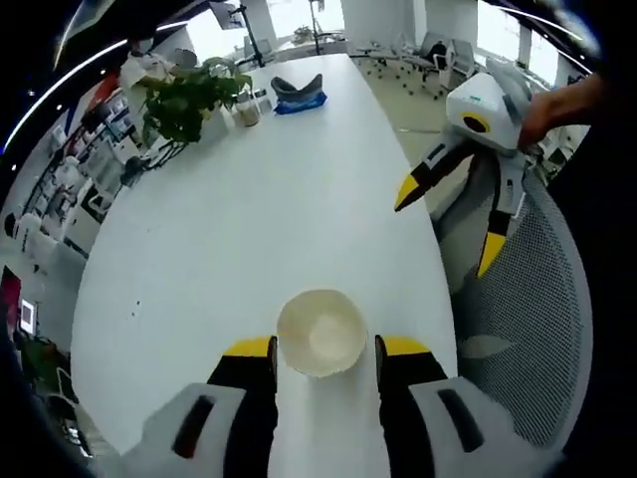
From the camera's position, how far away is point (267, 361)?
8.2cm

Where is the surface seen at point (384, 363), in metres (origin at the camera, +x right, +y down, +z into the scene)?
(0.027, 0.056, 0.079)

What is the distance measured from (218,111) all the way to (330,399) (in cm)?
80.6

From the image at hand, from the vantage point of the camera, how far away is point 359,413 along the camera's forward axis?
19.4 cm

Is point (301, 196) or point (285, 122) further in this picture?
point (285, 122)

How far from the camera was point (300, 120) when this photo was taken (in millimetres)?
562

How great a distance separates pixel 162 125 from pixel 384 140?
66.1 centimetres

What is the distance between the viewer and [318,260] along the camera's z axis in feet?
1.044

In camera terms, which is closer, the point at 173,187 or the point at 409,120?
the point at 173,187

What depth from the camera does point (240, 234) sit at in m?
0.366

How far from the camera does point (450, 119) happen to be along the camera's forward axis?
0.156 m

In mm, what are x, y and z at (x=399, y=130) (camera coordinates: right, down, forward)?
(732, -1031, 1752)

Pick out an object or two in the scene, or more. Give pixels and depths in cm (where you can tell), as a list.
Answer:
- grey mesh chair [528,329]
- potted plant [184,100]: 39.0 cm

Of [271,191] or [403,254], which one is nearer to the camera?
[403,254]

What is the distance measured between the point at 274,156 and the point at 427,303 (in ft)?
1.477

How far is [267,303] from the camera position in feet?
0.960

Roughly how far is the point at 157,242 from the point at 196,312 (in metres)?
0.243

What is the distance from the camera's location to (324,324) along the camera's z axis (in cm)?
17.3
